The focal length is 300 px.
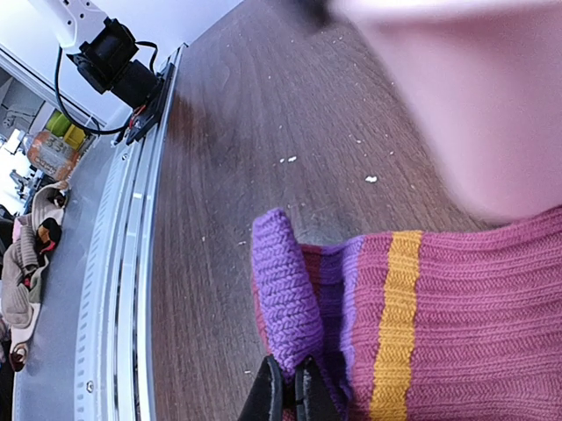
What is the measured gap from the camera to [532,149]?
84 mm

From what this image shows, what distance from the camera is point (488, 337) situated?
6.5 cm

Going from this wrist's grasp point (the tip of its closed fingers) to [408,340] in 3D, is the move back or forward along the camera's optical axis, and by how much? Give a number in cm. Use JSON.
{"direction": "back", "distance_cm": 1.7}

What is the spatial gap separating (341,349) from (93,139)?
0.79 m

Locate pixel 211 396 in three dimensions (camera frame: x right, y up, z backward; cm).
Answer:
(-3.4, -8.6, -11.6)

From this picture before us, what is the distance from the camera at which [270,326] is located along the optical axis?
3.31 inches

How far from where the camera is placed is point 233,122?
21.8 cm

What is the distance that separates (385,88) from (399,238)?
0.09 meters

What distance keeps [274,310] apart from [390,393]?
42mm

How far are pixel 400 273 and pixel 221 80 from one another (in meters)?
0.27

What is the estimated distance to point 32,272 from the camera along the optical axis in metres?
0.40

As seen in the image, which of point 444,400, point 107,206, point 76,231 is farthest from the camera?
point 76,231

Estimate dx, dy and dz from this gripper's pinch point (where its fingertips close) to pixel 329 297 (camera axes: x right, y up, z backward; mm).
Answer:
(13, 24, -5)

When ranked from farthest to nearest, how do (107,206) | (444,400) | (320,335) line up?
(107,206) → (320,335) → (444,400)

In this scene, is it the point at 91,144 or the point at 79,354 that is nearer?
the point at 79,354

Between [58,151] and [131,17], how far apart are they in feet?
1.32

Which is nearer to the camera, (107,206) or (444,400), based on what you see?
(444,400)

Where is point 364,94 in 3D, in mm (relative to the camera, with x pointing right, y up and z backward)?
(43, 62, -150)

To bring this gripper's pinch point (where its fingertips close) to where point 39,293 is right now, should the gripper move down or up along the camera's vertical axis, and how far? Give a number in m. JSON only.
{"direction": "down", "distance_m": 0.087}

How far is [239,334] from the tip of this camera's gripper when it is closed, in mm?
40

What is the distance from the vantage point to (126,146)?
1.219 feet

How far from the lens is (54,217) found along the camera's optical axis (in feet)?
1.53

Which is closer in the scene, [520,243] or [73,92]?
[520,243]

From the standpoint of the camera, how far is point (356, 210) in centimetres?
12.0

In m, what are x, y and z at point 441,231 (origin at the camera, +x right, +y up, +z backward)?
(0.055, -0.008, -0.095)

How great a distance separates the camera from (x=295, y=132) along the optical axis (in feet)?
0.55

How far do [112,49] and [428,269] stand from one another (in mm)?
419
